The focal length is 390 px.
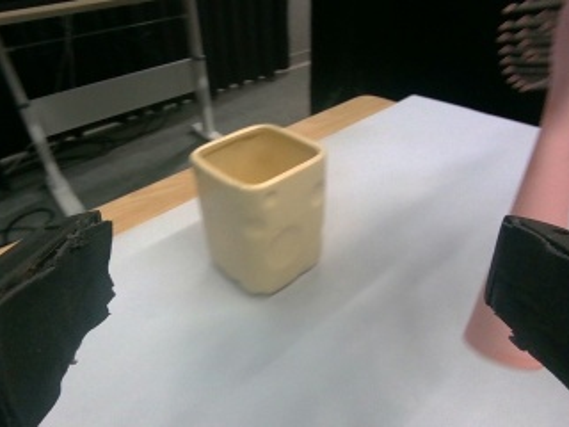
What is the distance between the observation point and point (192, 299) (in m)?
0.319

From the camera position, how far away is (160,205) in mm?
464

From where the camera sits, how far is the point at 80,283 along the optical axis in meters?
0.074

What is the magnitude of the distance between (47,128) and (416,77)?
134.8 cm

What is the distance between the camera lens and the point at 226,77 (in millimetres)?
2384

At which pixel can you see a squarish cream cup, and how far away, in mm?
(262, 209), 262 mm

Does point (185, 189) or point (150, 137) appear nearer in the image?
point (185, 189)

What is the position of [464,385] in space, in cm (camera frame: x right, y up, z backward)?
(11.8, -11.3, -25.9)

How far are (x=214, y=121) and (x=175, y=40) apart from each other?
0.450 metres

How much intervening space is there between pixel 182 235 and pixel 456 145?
1.230 feet

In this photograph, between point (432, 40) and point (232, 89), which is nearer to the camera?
point (432, 40)

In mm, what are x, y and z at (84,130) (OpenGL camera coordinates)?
(-1046, 433, -1952)

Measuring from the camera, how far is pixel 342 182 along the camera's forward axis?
1.502ft

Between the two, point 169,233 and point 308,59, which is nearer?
point 169,233

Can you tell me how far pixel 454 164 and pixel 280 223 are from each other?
301 mm

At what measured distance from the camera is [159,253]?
36.5cm

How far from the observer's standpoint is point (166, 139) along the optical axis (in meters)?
1.969

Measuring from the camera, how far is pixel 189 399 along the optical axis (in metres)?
0.251
